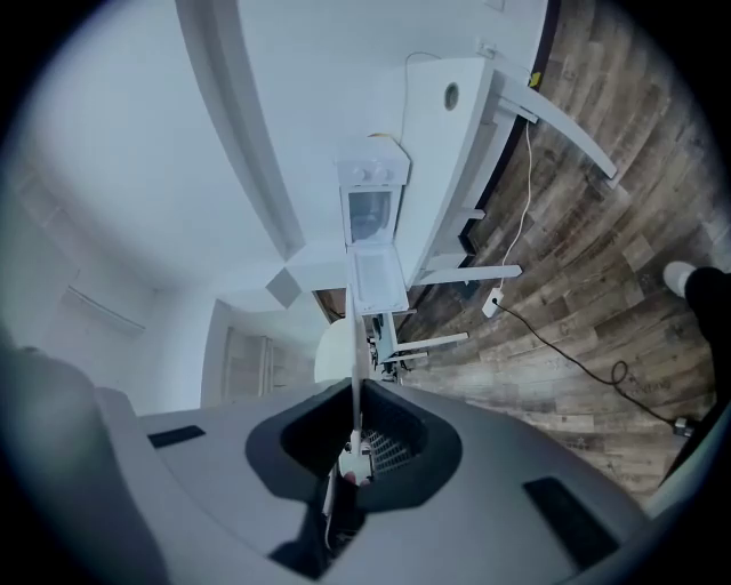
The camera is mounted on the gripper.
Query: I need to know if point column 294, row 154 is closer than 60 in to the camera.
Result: Yes.
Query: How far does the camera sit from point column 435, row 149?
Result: Roughly 35.2 cm.
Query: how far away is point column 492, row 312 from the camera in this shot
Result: Roughly 110.7 cm.
